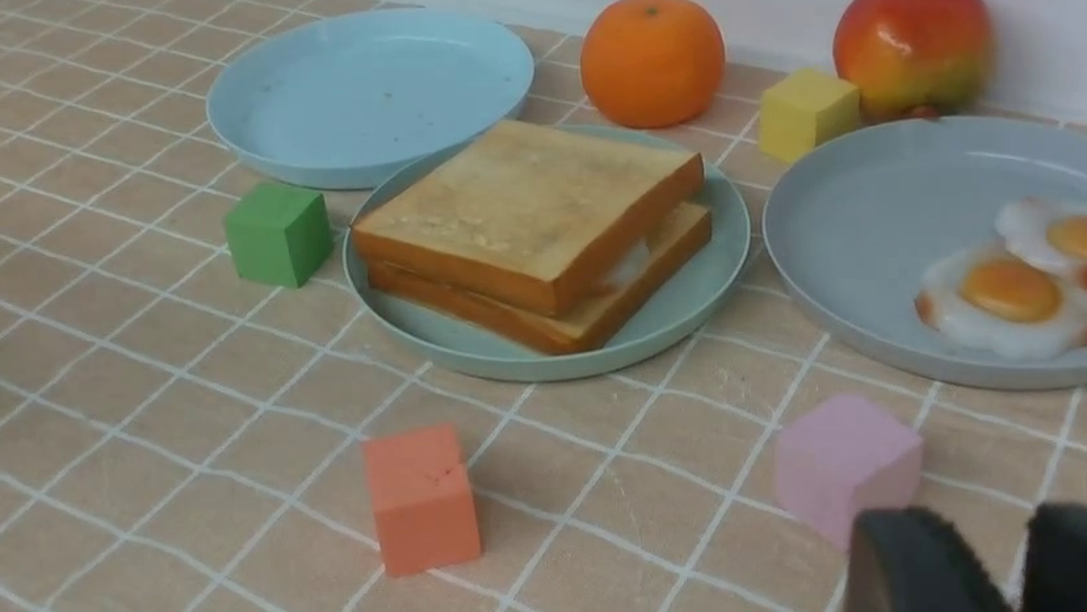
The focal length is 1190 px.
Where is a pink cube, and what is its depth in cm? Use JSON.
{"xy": [848, 455], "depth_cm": 40.1}
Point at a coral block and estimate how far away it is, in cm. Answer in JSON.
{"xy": [416, 468], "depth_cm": 41.4}
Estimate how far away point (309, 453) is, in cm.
47.2
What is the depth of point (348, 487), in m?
0.46
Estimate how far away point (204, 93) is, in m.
0.73
